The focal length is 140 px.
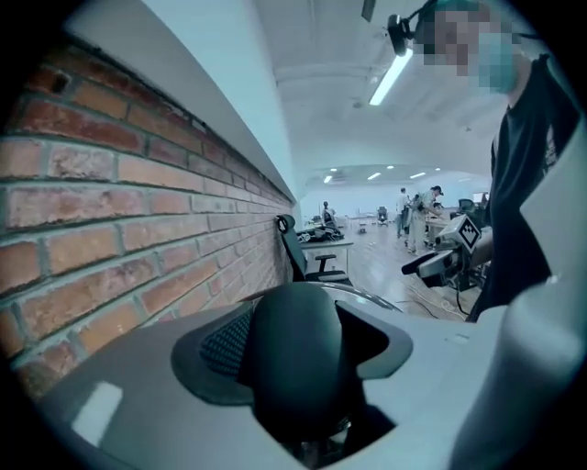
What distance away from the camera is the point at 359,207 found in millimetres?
4996

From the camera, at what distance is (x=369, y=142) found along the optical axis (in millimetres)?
2372

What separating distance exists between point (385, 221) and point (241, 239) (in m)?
5.555

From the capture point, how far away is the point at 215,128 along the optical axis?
1.060 feet

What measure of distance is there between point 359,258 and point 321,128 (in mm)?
2929

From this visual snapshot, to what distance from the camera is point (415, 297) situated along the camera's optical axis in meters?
1.523

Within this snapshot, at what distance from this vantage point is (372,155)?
250.8cm

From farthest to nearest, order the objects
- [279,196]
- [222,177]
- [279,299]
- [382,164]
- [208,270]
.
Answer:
[382,164] > [279,196] > [222,177] > [208,270] > [279,299]

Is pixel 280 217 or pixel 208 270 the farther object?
pixel 280 217

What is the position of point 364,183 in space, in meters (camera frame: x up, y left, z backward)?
(1.909, -2.679, -4.711)

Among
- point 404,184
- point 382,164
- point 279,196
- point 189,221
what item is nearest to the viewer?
point 189,221

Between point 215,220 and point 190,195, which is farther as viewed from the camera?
point 215,220

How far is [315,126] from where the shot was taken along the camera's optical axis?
7.414 ft

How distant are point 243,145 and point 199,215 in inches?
12.61

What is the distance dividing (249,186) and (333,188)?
5.006m

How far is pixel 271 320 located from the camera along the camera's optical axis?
0.294 ft

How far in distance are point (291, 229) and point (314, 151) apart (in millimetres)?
2078

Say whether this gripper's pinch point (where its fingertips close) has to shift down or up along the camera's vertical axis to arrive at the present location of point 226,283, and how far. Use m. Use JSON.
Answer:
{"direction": "down", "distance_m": 0.108}

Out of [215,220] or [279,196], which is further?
[279,196]

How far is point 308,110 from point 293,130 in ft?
1.609

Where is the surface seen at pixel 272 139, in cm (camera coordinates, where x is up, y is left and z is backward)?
(55.3, 12.1, -72.0)

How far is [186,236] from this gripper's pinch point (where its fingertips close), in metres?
0.312

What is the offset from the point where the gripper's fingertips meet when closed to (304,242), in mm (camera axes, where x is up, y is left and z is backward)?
(-65, -130, -1681)

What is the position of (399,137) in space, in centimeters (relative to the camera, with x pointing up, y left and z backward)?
(209.6, -229.8, -219.5)

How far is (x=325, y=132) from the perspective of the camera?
2.329 metres

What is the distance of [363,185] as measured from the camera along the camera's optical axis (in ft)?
15.573

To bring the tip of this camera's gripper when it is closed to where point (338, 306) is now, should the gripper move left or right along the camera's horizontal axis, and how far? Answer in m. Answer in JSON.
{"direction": "right", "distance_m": 0.027}
